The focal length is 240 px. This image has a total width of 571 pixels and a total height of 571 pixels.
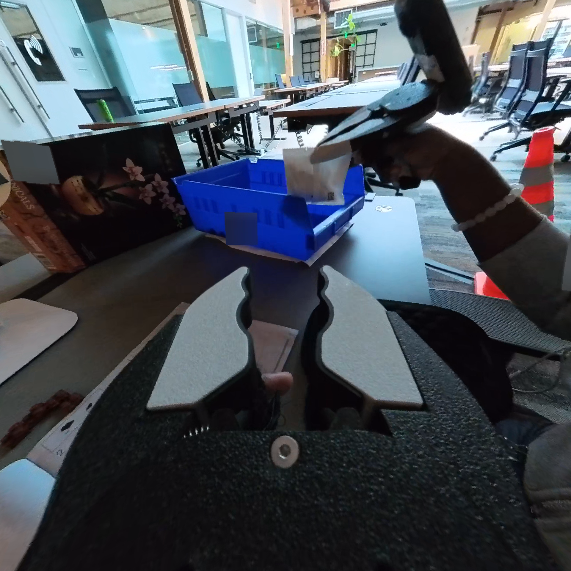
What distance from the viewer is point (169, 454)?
50mm

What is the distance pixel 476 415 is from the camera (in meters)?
0.059

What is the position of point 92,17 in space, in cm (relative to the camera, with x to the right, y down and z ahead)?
(-302.8, -421.3, 376.1)

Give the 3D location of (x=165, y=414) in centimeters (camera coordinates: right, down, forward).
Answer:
(-3.1, 3.3, 6.1)

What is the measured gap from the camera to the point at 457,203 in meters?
0.306

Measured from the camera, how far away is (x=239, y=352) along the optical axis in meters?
0.077

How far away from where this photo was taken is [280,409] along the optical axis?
0.217 meters

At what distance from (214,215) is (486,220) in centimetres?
40.2

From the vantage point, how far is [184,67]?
4820 millimetres

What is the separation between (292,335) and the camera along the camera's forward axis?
0.279 metres

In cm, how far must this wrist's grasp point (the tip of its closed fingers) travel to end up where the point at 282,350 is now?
14.5

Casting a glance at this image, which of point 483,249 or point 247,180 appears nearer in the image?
point 483,249

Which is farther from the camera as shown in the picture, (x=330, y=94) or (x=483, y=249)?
(x=330, y=94)

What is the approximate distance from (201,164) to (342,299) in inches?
170.06

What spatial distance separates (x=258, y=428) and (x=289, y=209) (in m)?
0.259

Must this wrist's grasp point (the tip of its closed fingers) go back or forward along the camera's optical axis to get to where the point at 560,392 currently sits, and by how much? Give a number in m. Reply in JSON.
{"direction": "forward", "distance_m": 0.692}

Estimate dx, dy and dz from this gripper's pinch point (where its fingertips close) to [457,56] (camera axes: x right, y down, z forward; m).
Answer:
(0.169, -0.217, 0.091)

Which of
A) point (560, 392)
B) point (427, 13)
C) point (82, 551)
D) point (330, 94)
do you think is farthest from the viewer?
point (330, 94)

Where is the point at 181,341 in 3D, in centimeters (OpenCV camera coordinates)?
(-3.5, 1.9, 8.1)

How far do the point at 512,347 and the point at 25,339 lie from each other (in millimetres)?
642

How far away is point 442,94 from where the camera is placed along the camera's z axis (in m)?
0.257

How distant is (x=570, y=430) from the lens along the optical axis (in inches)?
8.11

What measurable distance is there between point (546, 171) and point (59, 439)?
1.324m

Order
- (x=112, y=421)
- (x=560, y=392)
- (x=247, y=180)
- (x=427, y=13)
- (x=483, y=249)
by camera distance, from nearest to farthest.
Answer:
(x=112, y=421) → (x=427, y=13) → (x=483, y=249) → (x=247, y=180) → (x=560, y=392)

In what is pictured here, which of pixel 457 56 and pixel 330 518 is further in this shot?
pixel 457 56

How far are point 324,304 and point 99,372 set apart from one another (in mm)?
289

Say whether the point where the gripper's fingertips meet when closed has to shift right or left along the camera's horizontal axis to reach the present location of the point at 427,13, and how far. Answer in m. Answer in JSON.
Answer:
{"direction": "right", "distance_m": 0.127}
